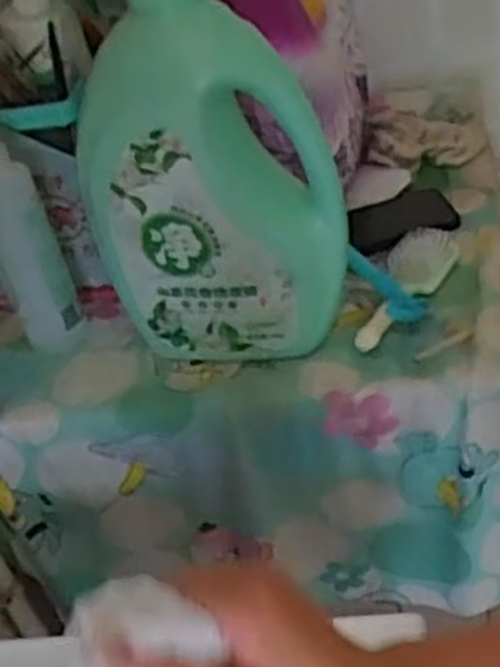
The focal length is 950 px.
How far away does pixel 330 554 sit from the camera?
993 mm

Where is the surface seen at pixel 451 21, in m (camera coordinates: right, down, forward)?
(0.257, -0.396, 1.241)

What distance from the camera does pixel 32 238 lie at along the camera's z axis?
93.6cm

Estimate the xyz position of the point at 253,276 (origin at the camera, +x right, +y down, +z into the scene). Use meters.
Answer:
(0.004, -0.049, 0.855)

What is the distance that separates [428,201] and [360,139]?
0.390 ft

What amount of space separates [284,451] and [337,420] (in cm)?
6.5

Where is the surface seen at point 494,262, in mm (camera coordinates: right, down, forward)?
(254, -74, 986)

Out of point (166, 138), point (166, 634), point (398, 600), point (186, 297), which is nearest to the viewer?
point (166, 634)

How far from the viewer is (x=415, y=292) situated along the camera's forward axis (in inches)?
36.48

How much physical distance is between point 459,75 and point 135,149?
2.051 ft

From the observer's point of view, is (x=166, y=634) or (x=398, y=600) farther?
(x=398, y=600)

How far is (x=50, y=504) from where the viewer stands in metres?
0.965

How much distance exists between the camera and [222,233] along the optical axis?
83.2 centimetres

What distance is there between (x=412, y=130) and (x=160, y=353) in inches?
16.87

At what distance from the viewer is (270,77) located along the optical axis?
2.670ft

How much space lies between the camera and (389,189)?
1.133m

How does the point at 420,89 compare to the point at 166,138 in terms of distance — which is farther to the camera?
the point at 420,89

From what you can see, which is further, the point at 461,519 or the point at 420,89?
the point at 420,89

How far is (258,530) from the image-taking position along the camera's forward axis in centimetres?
98.9

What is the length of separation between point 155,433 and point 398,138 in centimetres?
48.1

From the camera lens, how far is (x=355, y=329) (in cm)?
92.6

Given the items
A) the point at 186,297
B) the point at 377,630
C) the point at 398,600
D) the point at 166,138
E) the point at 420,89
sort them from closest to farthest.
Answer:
the point at 377,630, the point at 166,138, the point at 186,297, the point at 398,600, the point at 420,89

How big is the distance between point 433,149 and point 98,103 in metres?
0.482
